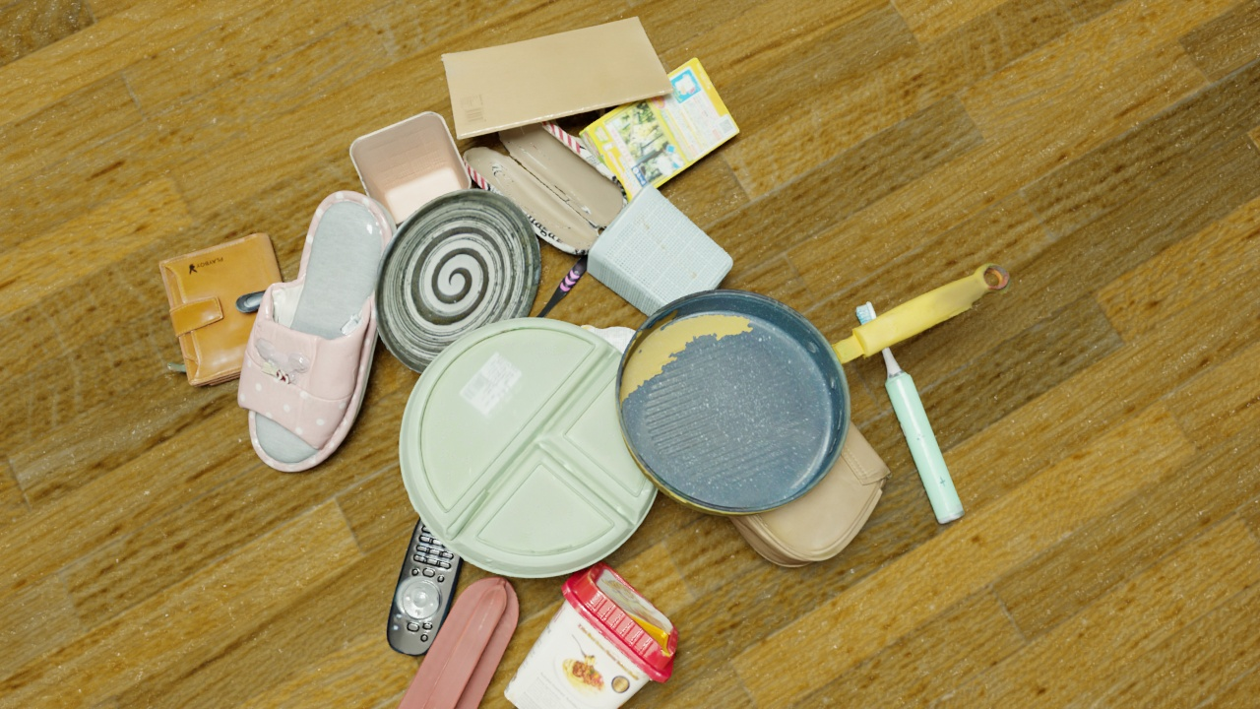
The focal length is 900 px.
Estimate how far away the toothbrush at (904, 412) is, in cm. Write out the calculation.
Edge pixels: (866, 302), (952, 521)
Actual size parallel to the image plane ≈ 22.7 cm
Size in pixels = sqrt((952 - 866)^2 + (521 - 302)^2) = 235 px
Depth = focal length * actual size / size in pixels = 900 * 22.7 / 235 = 86.9 cm
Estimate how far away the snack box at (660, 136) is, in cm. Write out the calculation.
Edge pixels: (605, 166), (718, 94)
Actual size parallel to the image plane ≈ 13.3 cm
Size in pixels = sqrt((718 - 605)^2 + (166 - 94)^2) = 134 px
Depth = focal length * actual size / size in pixels = 900 * 13.3 / 134 = 89.3 cm
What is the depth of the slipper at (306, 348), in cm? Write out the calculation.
Edge pixels: (345, 191), (283, 471)
Actual size parallel to the image plane ≈ 25.5 cm
Size in pixels = sqrt((345 - 283)^2 + (471 - 191)^2) = 287 px
Depth = focal length * actual size / size in pixels = 900 * 25.5 / 287 = 80.0 cm
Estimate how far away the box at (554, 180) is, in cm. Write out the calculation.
Edge pixels: (466, 150), (587, 252)
Actual size parallel to the image plane ≈ 15.4 cm
Size in pixels = sqrt((587 - 466)^2 + (252 - 150)^2) = 158 px
Depth = focal length * actual size / size in pixels = 900 * 15.4 / 158 = 87.7 cm
